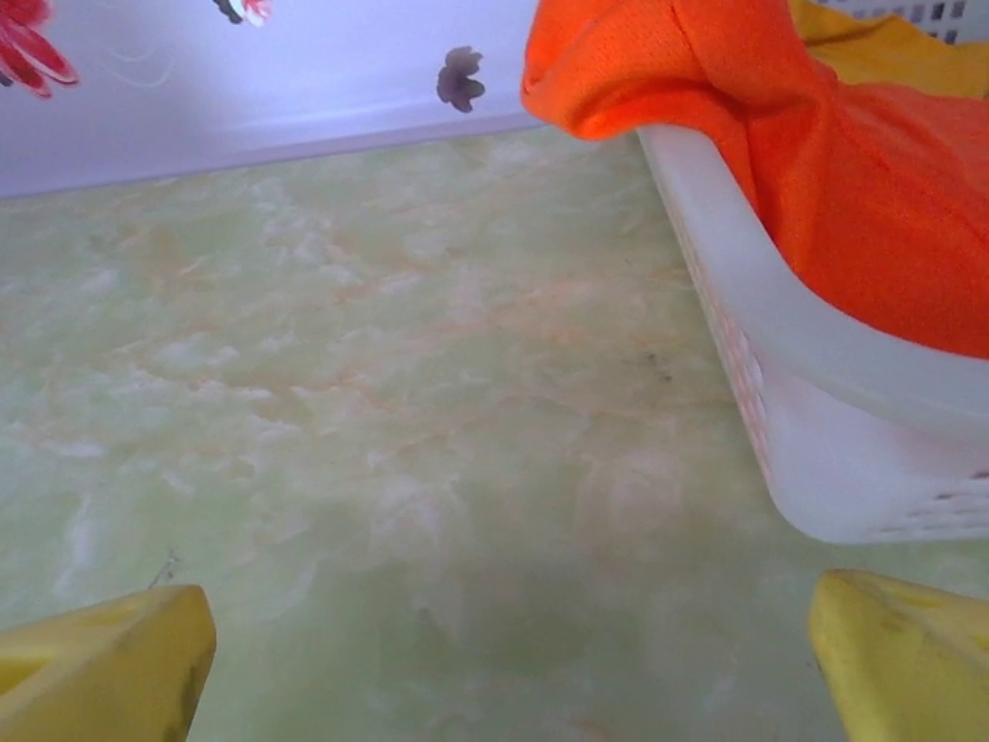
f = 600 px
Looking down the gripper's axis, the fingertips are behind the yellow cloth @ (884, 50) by 25.6 cm.
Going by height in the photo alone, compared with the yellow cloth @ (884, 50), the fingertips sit lower.
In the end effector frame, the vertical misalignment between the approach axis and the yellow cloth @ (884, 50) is 9.3 cm up.
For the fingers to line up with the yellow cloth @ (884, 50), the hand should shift 18.3 cm to the right.
